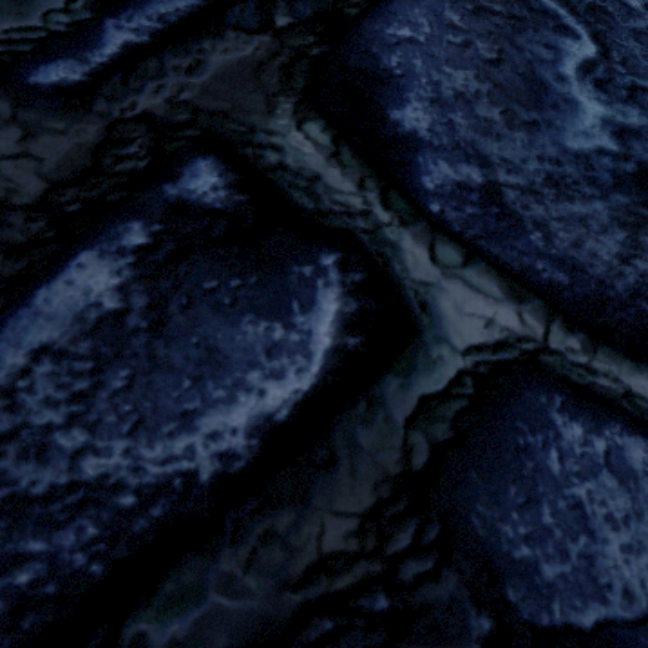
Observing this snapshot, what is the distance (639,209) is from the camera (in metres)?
0.68

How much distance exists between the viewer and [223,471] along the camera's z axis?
0.45 metres

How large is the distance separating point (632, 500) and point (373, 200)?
39 centimetres

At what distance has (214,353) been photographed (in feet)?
1.64

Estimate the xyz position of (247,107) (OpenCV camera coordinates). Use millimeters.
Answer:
(-76, -222, 659)

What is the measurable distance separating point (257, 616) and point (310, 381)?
0.63 ft

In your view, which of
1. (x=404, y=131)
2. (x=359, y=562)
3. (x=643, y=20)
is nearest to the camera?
(x=359, y=562)

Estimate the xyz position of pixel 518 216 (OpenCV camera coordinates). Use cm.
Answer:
(22, -12, 64)

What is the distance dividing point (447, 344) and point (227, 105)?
344mm

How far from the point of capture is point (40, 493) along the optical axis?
0.42 metres

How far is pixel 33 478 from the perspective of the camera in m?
0.43

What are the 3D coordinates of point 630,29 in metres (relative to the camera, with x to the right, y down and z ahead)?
(0.46, -0.43, 0.87)

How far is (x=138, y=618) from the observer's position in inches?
15.2

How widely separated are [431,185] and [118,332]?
35 centimetres

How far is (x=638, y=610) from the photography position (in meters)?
0.42

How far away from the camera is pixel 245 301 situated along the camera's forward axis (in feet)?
1.75

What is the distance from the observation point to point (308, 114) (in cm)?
67

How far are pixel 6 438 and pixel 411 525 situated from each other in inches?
12.1

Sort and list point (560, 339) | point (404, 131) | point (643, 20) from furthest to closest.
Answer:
point (643, 20), point (404, 131), point (560, 339)

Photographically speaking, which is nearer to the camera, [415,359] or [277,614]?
[277,614]

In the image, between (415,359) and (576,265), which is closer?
(415,359)

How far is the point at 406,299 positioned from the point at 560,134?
0.34 meters

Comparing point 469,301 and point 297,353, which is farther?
point 469,301
